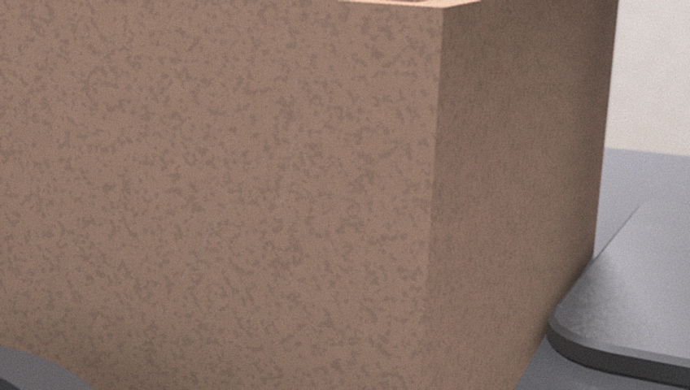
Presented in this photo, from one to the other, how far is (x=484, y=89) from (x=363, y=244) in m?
0.050

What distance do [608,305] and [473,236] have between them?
0.140 meters

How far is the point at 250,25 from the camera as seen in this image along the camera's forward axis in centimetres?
22.5

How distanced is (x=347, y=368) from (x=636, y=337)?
0.490 ft

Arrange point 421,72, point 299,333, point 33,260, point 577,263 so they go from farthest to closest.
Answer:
point 577,263, point 33,260, point 299,333, point 421,72

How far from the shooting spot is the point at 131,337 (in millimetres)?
252

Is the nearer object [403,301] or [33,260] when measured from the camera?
[403,301]

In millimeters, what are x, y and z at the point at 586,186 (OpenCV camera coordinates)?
(94, -3, 426)

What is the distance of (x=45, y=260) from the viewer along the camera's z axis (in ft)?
0.842

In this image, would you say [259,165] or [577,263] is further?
[577,263]

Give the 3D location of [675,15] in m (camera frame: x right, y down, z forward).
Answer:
(1.054, -0.572, 3.490)

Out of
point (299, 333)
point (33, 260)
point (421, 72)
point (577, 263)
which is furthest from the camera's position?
point (577, 263)

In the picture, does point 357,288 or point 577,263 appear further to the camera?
point 577,263

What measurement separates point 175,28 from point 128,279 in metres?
0.059

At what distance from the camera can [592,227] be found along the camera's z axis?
46.0cm

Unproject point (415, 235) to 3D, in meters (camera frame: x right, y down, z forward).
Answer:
(0.014, 0.008, 0.221)

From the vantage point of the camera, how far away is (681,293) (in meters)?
0.396

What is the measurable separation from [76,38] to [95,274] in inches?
2.13

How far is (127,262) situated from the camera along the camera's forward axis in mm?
248

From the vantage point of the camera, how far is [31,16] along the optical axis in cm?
24.4

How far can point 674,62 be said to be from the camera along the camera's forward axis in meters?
3.522

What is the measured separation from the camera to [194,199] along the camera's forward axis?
23.9 cm
